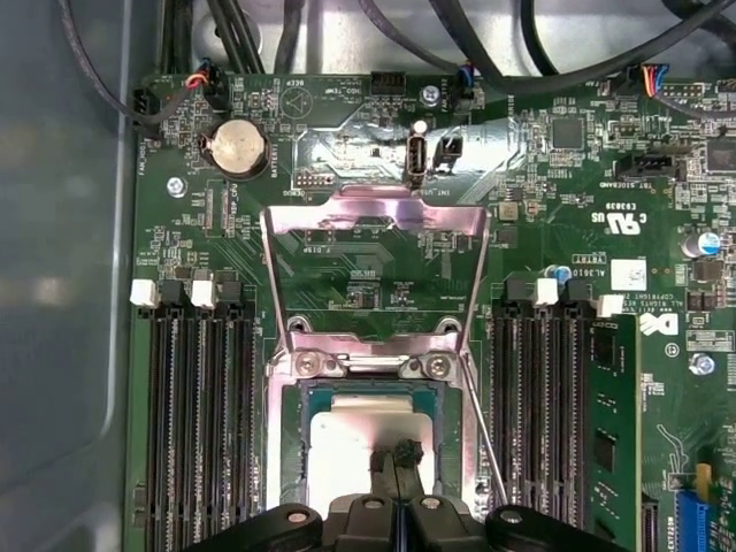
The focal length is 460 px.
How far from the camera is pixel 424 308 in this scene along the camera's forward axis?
17.0 centimetres

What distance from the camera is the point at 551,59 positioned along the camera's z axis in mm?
187

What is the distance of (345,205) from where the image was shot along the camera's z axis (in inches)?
4.64

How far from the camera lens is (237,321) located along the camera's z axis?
16.4 centimetres

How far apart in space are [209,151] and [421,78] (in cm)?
8.4

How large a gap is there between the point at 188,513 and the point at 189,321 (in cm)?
7.1

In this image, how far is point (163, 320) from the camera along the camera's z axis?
16.5 cm

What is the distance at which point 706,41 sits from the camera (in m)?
0.184

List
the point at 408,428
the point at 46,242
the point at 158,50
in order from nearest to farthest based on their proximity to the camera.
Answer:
the point at 46,242, the point at 408,428, the point at 158,50

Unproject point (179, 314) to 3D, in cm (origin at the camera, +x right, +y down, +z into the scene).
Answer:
(-6.5, 1.1, 15.9)

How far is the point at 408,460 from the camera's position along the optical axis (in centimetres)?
14.3

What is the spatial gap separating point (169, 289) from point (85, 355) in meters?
0.034

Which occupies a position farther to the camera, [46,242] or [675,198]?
[675,198]

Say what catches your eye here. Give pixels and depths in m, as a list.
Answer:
- cpu (344,443): 0.160 m
- square metal socket (283,459): 0.166 m
- round silver battery (237,146): 0.167 m

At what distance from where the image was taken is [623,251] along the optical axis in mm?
170

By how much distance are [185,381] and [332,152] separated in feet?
0.332

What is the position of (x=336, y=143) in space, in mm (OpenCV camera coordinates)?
(-11, -53, 173)

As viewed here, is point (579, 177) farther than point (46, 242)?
Yes
